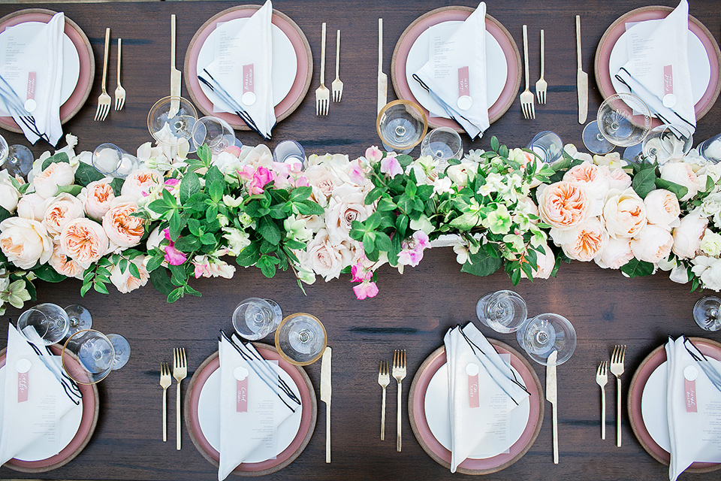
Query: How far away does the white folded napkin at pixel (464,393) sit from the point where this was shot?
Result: 105 cm or so.
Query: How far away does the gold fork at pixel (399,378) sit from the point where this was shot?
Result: 107 cm or so.
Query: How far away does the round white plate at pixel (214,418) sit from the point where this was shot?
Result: 107 cm or so.
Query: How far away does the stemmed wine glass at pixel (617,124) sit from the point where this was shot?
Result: 104 cm or so.
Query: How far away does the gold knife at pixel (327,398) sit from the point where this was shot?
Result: 107 cm or so.
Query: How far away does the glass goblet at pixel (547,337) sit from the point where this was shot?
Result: 105 cm or so.
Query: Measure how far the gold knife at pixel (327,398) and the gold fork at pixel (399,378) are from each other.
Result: Around 15 cm.
